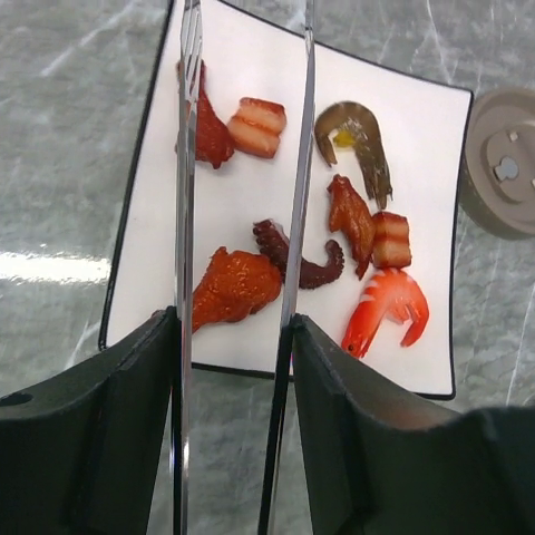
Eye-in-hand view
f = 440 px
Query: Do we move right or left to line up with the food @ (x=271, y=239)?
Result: right
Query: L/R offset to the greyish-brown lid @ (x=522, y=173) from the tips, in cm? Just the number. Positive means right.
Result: 20.5
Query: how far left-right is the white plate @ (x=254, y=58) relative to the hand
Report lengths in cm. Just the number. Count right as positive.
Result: 0.5
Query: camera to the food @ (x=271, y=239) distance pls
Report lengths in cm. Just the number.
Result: 24.6
